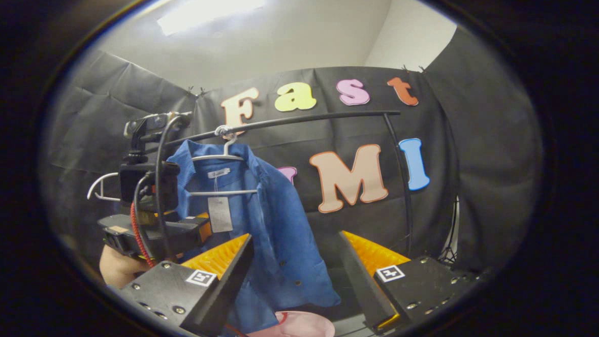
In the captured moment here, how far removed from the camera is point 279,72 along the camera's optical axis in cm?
93.0

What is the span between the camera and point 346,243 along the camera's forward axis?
0.12 m

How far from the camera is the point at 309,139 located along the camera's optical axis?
30.83 inches

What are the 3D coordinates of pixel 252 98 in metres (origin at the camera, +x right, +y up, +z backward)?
(-0.284, 0.488, -0.884)

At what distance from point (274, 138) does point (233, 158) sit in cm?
45.8

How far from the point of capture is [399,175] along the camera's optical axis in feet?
2.33

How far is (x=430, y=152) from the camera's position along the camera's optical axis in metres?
0.71

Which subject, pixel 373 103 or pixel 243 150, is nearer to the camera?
pixel 243 150

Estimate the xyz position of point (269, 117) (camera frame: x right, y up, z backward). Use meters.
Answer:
(-0.163, 0.317, -0.839)

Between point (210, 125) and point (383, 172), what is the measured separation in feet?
3.36

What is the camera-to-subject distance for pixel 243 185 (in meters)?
0.37

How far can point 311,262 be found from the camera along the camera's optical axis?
1.192 ft

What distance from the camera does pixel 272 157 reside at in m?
0.78

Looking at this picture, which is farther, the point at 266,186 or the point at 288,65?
the point at 288,65

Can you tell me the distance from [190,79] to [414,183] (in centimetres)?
255.0

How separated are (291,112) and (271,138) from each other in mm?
205

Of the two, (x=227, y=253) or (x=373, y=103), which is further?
(x=373, y=103)
